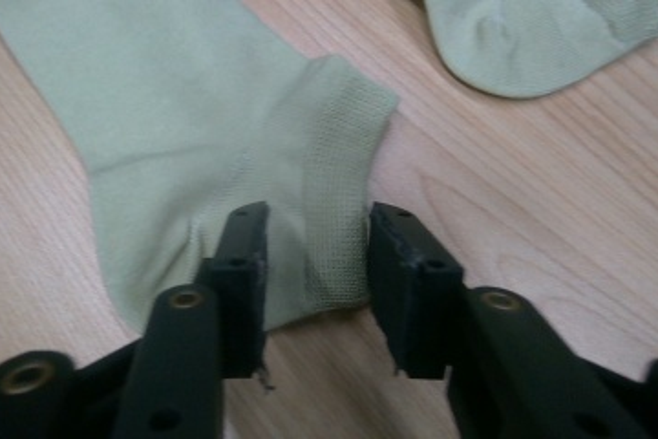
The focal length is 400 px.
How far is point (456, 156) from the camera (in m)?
0.12
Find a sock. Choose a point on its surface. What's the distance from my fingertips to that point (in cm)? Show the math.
Where the fingertips would meet: at (310, 242), depth ≈ 11.2 cm
Sock: at (520, 46), depth ≈ 13.2 cm
Forward = object depth - fingertip depth = 13.2 - 11.2 = 2.0 cm
Right of the fingertips ≈ 7.2 cm
Down from the fingertips ≈ -6.4 cm
Straight-line distance = √(forward² + right² + down²) = √(2.0² + 7.2² + (-6.4)²) = 9.8 cm
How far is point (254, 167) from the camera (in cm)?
11.9
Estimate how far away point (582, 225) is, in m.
0.11
